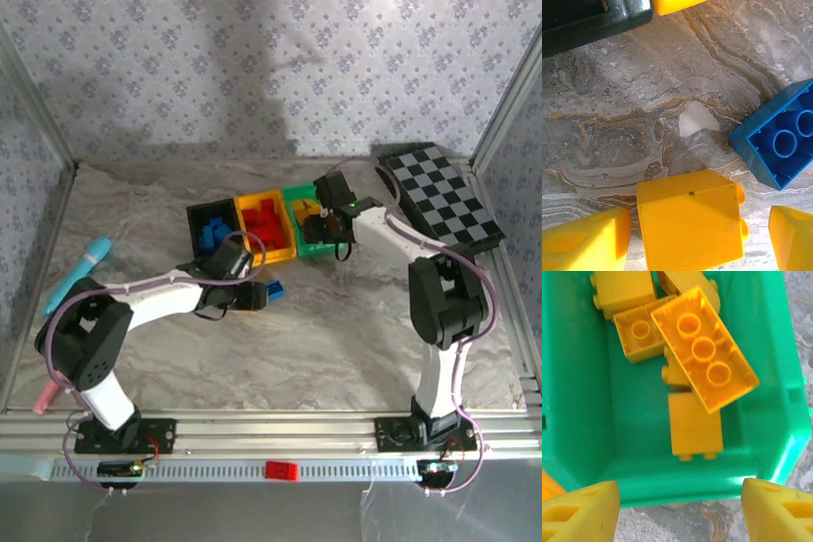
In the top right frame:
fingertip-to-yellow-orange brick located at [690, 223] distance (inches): 0.4
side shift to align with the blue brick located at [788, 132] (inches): right: 1.7
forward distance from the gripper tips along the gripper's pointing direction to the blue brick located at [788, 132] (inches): 1.0
